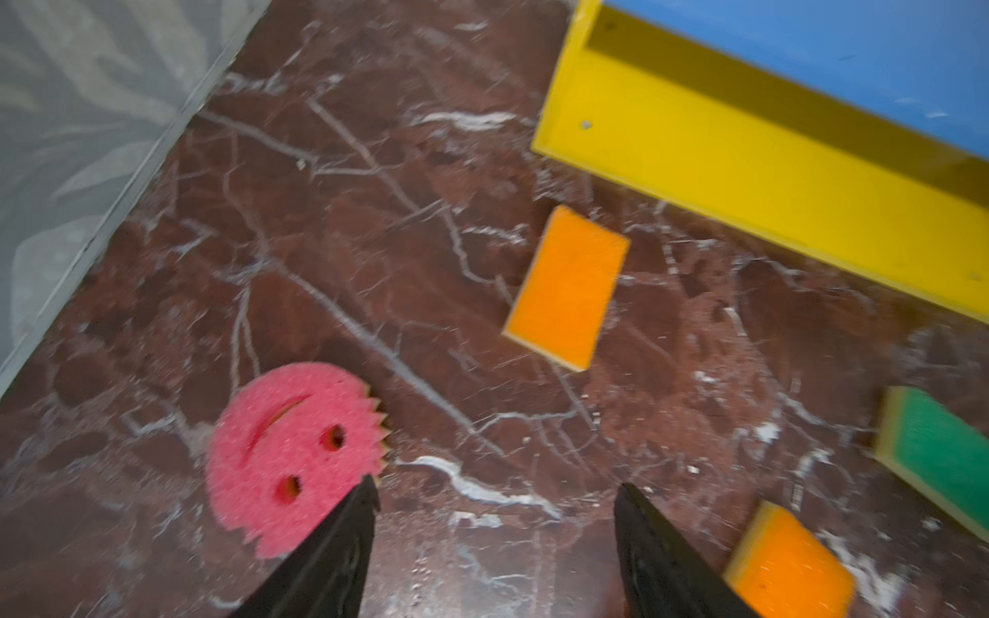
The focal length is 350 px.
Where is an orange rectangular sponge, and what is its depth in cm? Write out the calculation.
Pixel: (568, 288)
Edges: (543, 354), (596, 224)
Apparent span = √((596 - 543)² + (354 - 224)²) = 140 px
Physical span ≈ 11.5 cm
Distance from the camera = focal length · physical span / apparent span = 350 · 11.5 / 140 = 28.8 cm
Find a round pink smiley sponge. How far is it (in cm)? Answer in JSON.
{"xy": [296, 445], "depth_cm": 20.8}
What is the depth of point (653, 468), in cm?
27.3
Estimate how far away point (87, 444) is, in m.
0.226
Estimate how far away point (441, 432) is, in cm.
25.8
